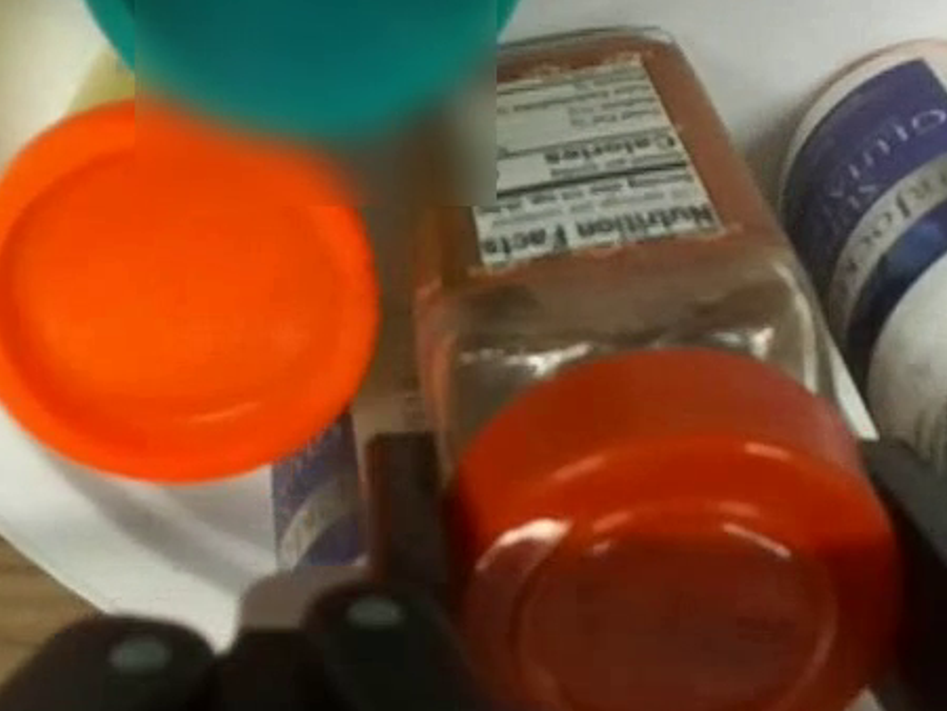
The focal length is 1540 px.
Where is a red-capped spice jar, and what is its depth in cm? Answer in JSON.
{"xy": [670, 526], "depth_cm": 14.2}
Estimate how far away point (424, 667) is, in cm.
11.6
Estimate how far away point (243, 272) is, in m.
0.187
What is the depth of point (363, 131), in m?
0.176
